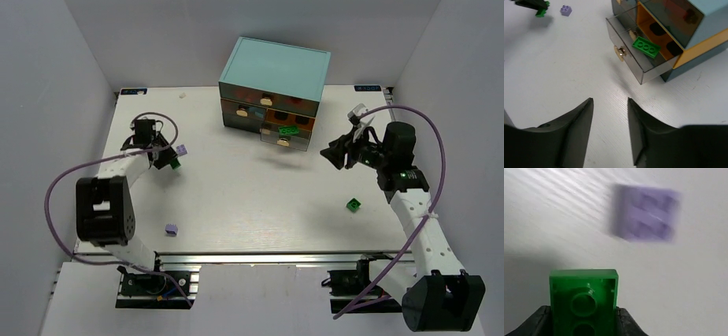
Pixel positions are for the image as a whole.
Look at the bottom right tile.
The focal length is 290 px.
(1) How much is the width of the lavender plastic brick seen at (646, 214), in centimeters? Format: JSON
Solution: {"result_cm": 3.4}
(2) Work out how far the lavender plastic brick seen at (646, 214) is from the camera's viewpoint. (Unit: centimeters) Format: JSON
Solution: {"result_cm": 18.1}
